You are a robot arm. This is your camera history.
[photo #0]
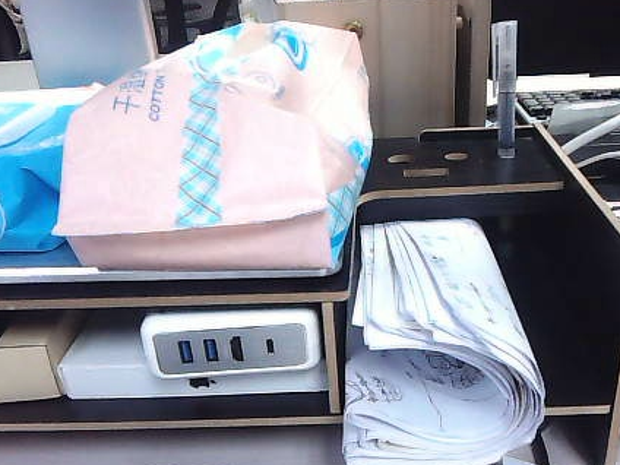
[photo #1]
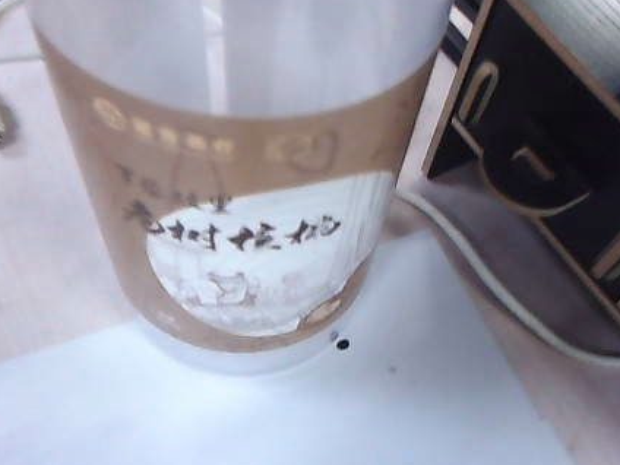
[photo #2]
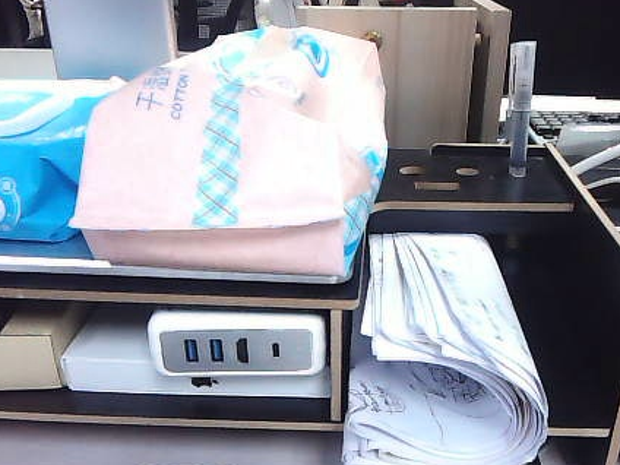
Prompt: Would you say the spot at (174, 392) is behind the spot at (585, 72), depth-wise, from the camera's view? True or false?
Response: false

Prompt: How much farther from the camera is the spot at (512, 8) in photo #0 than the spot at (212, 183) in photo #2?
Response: 41.5 centimetres

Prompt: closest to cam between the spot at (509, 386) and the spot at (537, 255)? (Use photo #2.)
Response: the spot at (509, 386)

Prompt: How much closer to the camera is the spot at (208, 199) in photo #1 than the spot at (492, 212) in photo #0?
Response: 21.1 centimetres

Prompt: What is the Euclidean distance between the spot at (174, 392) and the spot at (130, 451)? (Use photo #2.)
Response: 5.4 centimetres

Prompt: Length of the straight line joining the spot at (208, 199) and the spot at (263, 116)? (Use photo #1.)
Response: 3.2 centimetres

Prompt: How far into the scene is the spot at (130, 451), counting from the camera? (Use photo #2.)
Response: 35.7 centimetres

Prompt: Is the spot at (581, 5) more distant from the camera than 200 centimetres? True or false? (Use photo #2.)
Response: false

